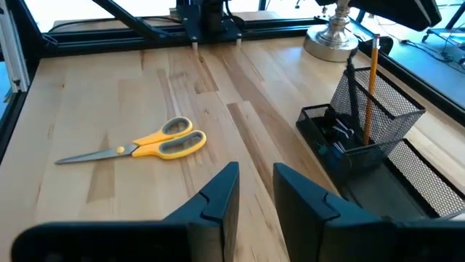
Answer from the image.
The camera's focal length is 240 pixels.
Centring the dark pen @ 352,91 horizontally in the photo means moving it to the left.
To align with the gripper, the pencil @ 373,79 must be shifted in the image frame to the left.
